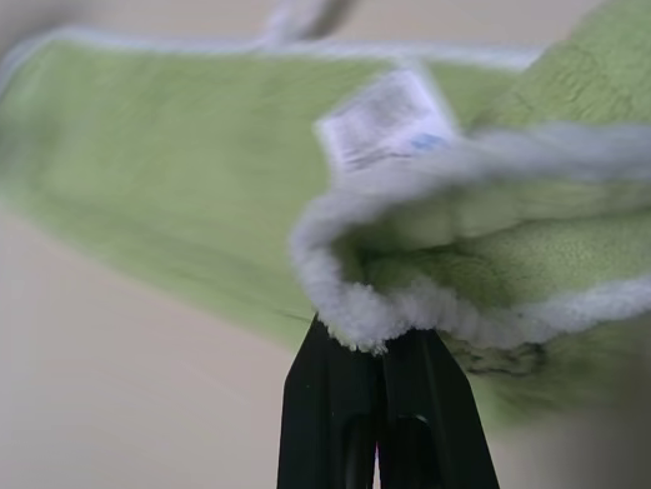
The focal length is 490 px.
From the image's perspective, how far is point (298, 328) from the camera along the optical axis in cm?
21.6

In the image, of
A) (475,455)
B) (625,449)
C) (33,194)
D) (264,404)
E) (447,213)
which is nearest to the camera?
(475,455)

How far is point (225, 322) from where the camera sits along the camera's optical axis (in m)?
0.23

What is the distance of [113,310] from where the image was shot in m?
0.27

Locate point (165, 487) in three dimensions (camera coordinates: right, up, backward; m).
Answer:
(-0.079, -0.120, -0.237)

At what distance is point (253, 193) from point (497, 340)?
0.13 m

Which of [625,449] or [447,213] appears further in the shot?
[625,449]

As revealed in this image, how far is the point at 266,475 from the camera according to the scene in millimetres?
218

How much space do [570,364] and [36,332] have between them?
284 millimetres

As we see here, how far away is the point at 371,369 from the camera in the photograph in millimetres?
96

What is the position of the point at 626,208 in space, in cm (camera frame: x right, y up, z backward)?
(6.9, 0.8, -11.2)

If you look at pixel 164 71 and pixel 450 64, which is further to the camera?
pixel 164 71

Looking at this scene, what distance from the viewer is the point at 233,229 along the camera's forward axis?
0.757 ft

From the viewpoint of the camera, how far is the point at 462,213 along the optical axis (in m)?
0.11

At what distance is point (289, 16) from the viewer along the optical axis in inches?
8.77

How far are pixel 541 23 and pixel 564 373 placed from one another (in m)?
0.12

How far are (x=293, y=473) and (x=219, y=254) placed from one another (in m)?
0.17
